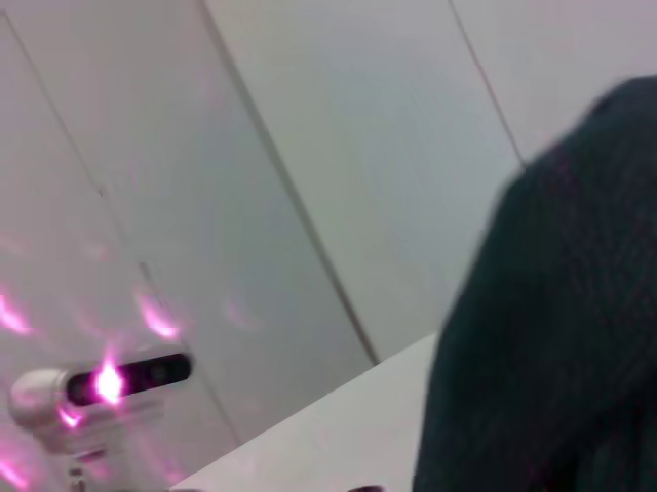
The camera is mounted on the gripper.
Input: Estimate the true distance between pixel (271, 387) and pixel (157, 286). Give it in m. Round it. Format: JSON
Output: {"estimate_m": 0.4}
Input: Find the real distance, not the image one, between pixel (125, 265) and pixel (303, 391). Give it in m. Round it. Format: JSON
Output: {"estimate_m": 0.5}
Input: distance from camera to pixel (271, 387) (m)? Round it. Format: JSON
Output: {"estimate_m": 1.5}
